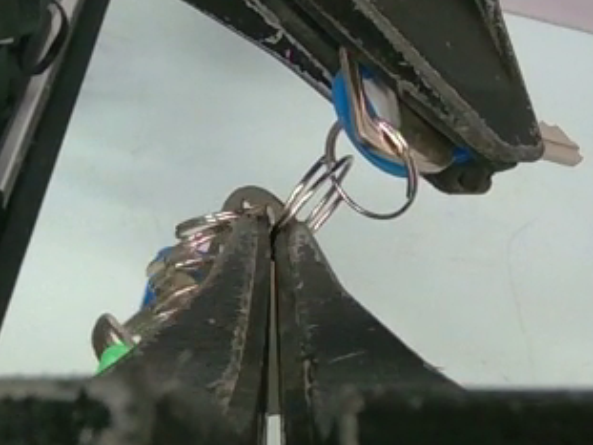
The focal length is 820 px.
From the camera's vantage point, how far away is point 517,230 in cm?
56.7

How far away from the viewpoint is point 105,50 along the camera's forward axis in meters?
0.574

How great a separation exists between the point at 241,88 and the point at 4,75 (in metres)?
0.171

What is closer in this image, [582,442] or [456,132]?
[582,442]

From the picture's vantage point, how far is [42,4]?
1.441 feet

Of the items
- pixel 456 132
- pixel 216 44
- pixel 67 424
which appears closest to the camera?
pixel 67 424

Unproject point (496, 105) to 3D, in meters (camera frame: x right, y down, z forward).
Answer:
(0.032, -0.019, 0.133)

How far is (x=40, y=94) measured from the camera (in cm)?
52.8

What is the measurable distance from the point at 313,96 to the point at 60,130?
18.3cm

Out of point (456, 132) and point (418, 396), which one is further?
point (456, 132)

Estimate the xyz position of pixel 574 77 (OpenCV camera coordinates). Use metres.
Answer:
(0.232, -0.122, 0.680)

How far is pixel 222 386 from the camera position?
7.8 cm

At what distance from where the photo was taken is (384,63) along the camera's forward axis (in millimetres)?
133

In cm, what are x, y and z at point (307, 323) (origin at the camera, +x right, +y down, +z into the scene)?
(0.1, 1.1, 9.6)

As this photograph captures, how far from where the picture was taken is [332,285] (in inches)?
4.32

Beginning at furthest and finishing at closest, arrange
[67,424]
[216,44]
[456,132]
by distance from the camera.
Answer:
[216,44]
[456,132]
[67,424]

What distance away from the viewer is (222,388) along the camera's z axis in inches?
3.02

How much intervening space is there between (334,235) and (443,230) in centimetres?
7.7

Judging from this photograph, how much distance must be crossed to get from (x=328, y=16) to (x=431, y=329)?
39.3 centimetres

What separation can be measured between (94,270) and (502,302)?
253 millimetres

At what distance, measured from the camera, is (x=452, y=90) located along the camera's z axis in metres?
0.130

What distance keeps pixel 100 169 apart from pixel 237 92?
12.1 centimetres
